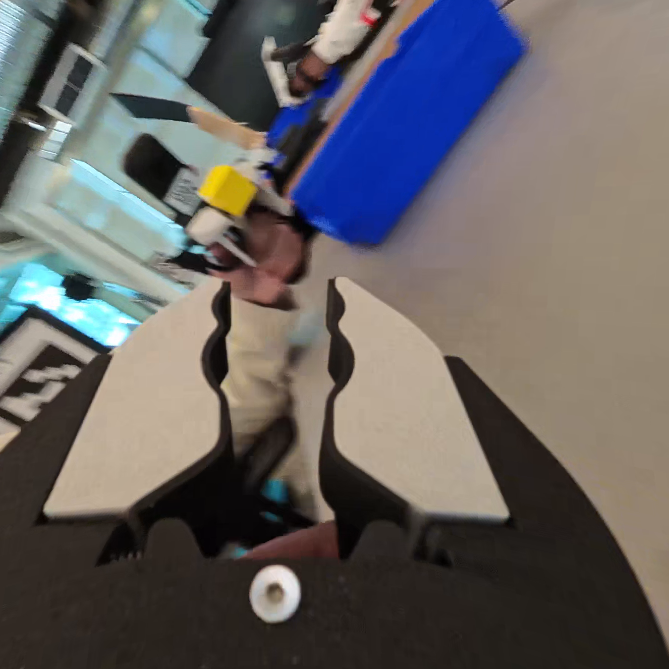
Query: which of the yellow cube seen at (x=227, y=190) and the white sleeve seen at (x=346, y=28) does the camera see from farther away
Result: white sleeve
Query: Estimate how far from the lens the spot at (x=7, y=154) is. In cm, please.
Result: 382.1
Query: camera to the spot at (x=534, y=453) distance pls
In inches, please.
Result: 3.1
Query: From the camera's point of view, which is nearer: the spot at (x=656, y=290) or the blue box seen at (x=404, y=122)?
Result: spot at (x=656, y=290)
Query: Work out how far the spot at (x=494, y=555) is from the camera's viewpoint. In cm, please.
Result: 6.2
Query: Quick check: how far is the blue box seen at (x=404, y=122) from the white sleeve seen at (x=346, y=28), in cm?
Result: 75.4
